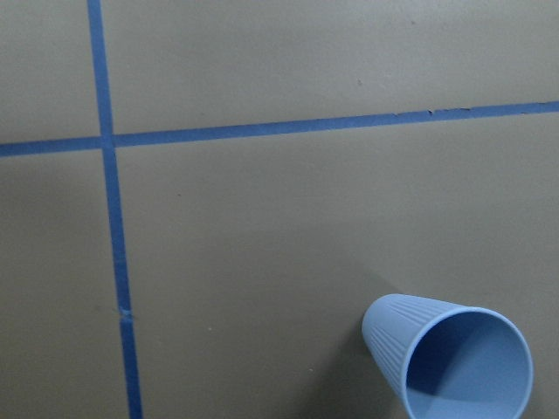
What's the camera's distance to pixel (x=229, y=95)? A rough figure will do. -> I'd estimate 327 mm.
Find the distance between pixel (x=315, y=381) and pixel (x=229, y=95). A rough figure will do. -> The distance is about 243 mm.
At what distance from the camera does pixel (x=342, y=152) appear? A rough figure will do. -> It's roughly 338 mm from the lens.
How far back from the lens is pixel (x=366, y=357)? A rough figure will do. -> The depth is 338 mm.
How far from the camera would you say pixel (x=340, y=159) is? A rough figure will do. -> That's 338 mm.
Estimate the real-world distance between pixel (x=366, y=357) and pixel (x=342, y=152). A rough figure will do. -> Around 172 mm, point to point.
